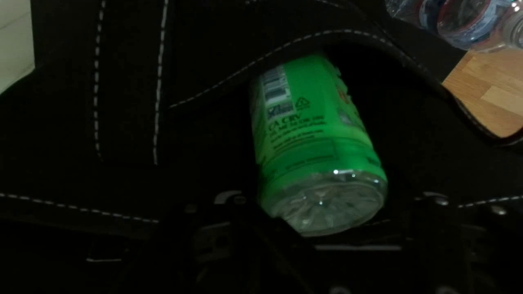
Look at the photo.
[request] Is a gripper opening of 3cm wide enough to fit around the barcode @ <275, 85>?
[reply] Yes
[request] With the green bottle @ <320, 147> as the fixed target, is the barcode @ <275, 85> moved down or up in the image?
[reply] Down
